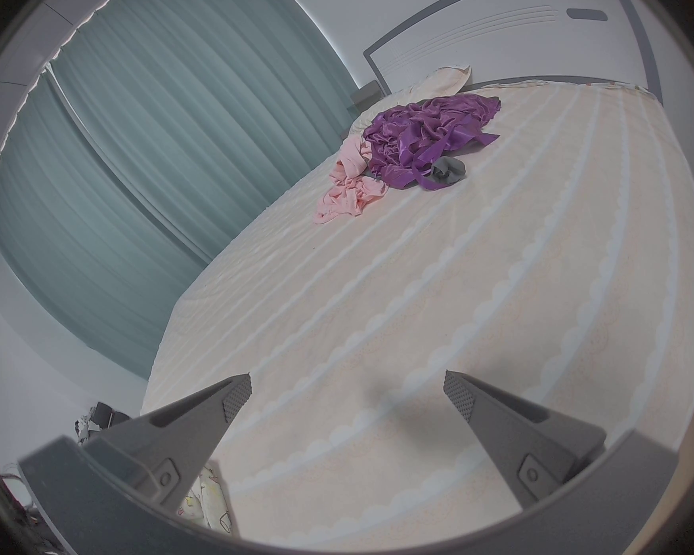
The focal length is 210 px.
Depth of point (288, 237) minus depth of point (473, 345), in cm? Number only.
39.8
Depth of point (205, 363) minus depth of point (520, 178), in cm? Number only.
15.4
Depth of point (270, 197) minus depth of point (297, 372), in cm? Number only.
114.6
